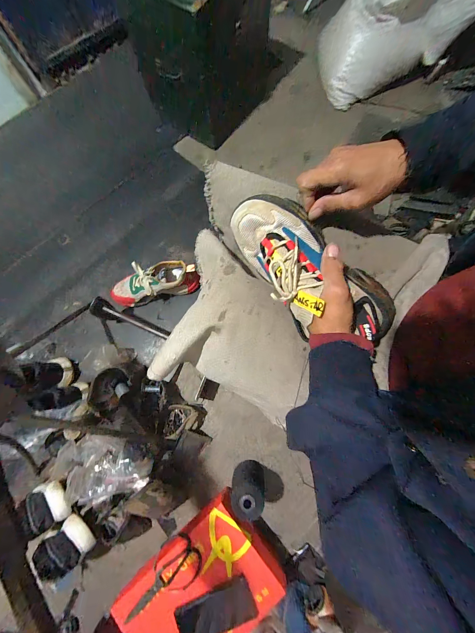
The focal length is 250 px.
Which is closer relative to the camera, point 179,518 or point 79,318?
point 179,518

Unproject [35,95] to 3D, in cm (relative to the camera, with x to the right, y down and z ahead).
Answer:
(-79.2, -86.6, 98.6)

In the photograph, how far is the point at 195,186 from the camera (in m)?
0.889

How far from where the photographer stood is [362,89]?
35.88 inches

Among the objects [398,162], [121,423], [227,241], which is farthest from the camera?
[121,423]

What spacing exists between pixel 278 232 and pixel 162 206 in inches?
28.88

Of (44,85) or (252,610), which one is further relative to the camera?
(44,85)

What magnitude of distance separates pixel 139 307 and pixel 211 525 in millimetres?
621

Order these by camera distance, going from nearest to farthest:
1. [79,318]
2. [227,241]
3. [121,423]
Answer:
1. [227,241]
2. [121,423]
3. [79,318]

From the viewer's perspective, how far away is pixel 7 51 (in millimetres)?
861

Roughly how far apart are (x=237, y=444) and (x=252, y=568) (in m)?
0.251

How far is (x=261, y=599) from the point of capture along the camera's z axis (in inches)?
20.40

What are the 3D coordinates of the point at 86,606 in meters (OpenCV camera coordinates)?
(-0.368, 0.707, 0.612)

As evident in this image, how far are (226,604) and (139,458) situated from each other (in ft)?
1.150

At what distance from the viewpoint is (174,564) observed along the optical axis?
1.787 ft

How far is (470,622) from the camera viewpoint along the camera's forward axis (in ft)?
0.503

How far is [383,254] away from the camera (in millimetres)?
381

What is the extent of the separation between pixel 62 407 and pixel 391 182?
0.827m

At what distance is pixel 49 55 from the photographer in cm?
100.4

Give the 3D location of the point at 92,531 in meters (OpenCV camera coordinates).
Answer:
(-0.334, 0.494, 0.578)

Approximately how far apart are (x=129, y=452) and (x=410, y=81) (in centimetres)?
148.2

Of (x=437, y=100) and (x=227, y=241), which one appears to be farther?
(x=437, y=100)

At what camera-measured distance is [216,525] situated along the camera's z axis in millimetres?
568
